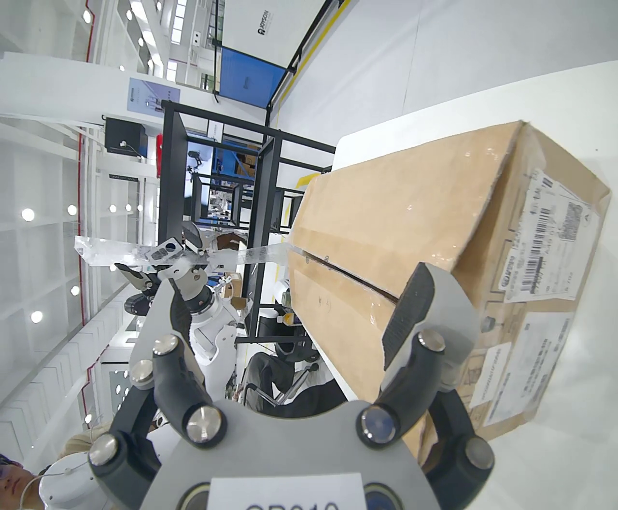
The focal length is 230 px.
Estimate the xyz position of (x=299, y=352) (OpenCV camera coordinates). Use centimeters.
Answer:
(-0.4, 62.8, 145.6)

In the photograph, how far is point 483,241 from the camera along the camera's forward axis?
132 mm

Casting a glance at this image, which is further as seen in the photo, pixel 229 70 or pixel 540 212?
pixel 229 70

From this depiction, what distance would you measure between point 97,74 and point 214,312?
445.8cm

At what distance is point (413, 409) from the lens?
6.0cm

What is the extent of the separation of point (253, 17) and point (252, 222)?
9.050 feet

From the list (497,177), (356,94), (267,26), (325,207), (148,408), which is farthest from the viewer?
(267,26)

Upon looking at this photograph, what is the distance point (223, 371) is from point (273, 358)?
3.557 ft

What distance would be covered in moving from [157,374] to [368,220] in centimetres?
20.2

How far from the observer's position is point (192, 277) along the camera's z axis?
0.383 m

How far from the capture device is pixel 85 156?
3.860 metres

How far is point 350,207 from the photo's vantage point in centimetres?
26.3

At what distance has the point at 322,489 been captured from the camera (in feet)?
0.150

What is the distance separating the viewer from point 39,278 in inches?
140.77

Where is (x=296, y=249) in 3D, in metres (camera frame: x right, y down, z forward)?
(-0.006, -0.002, 0.395)

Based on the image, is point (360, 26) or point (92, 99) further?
point (92, 99)

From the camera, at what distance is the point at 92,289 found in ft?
14.580

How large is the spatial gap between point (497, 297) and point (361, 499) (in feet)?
0.489

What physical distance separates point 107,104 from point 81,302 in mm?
3689

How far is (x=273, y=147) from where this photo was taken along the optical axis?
78.6 centimetres

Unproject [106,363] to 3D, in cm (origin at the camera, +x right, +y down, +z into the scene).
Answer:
(-371.6, 215.6, 439.5)

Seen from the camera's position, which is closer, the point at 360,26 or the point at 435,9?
the point at 435,9

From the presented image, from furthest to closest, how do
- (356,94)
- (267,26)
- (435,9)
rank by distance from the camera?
(267,26) → (356,94) → (435,9)
